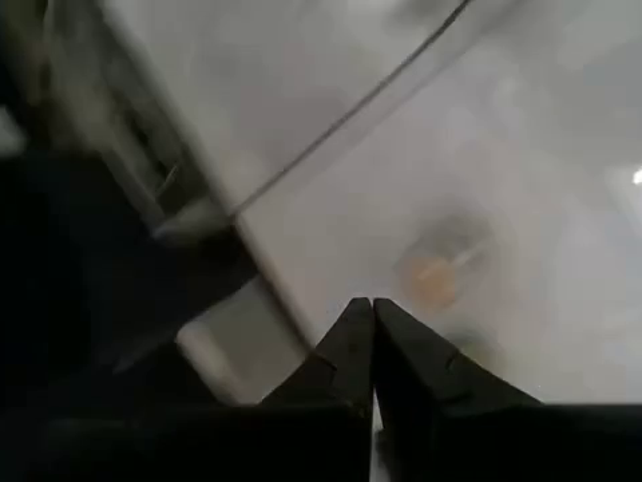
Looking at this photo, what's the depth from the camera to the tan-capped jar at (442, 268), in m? ~0.290 metres
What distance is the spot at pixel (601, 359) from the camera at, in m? ~0.252 metres
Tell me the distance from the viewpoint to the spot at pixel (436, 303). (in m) ~0.301 metres
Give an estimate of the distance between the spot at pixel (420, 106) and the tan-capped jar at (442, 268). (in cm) ~10.6 centimetres
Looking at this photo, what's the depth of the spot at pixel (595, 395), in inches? ~10.2 inches
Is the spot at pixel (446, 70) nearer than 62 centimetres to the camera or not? yep
